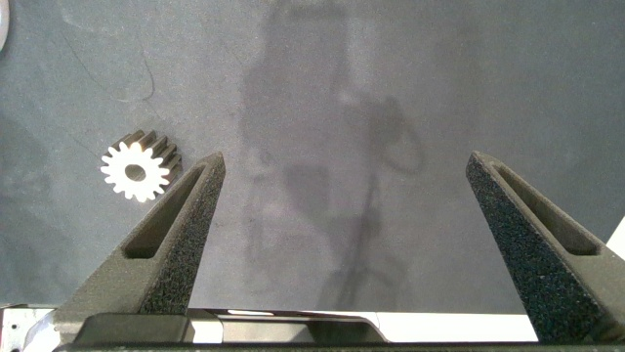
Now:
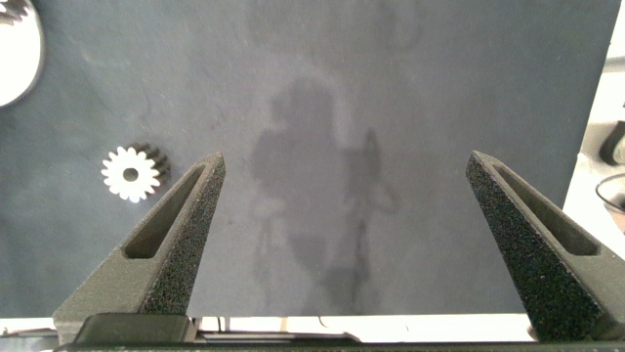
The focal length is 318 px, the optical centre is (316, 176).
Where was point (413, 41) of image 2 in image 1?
[495, 15]
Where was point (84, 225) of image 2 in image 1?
[85, 217]
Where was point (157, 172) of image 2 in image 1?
[166, 170]
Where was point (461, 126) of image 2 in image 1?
[531, 125]
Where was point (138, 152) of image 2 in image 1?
[143, 148]
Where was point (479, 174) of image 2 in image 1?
on the gripper
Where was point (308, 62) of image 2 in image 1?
[356, 37]
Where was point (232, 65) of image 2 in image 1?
[259, 36]
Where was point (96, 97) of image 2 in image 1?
[85, 71]
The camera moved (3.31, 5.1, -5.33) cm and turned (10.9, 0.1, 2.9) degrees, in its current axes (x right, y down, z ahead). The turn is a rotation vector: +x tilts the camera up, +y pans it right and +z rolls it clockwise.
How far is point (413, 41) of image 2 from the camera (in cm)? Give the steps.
Match in image 1: (495, 15)
Lens distortion: small
With the camera's turn undone = (495, 15) rotated by (-10.9, -0.1, -2.9) degrees = (475, 77)
Parallax in x = 475 - 413 = 62 px
Pixels from centre = 475 - 316 = 159 px
Depth = (focal length * move right - pixels from centre * move ahead) / parallax = (318 * 3.31 - 159 * (-5.33)) / 62 = (1052.58 - (-847.47)) / 62 = 1900.05 / 62 = 30.6 cm
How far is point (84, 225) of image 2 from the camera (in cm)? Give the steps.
Match in image 1: (85, 217)
Lens distortion: small
With the camera's turn undone = (85, 217) rotated by (-10.9, -0.1, -2.9) degrees = (77, 293)
Parallax in y = 293 - 225 = 68 px
Pixels from centre = 293 - 176 = 117 px
Depth = (focal length * move down - pixels from centre * move ahead) / parallax = (318 * 5.1 - 117 * (-5.33)) / 68 = (1621.8 - (-623.61)) / 68 = 2245.41 / 68 = 33.0 cm
